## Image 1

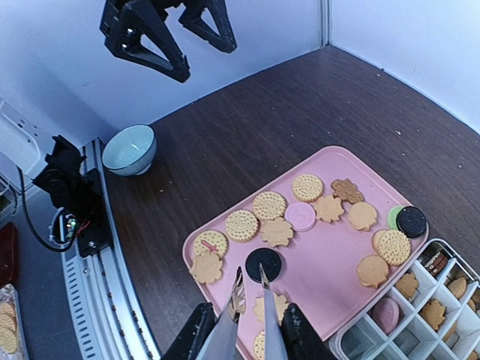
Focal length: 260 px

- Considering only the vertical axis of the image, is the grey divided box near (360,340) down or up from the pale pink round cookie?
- Down
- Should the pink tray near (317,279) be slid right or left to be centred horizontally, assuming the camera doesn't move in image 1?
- Left
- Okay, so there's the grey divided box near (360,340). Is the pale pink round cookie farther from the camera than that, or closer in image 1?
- Farther
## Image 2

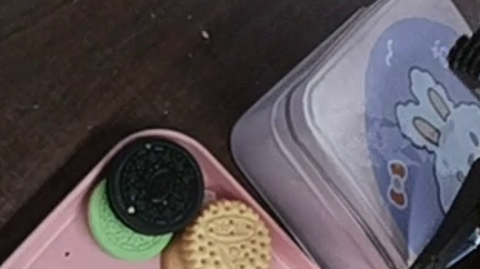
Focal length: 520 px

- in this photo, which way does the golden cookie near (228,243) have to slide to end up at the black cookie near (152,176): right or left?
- Left
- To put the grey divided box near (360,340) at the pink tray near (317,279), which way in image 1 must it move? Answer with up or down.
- Up
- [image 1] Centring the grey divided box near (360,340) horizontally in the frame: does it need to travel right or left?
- Left
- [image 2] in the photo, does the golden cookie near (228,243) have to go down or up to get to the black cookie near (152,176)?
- Up
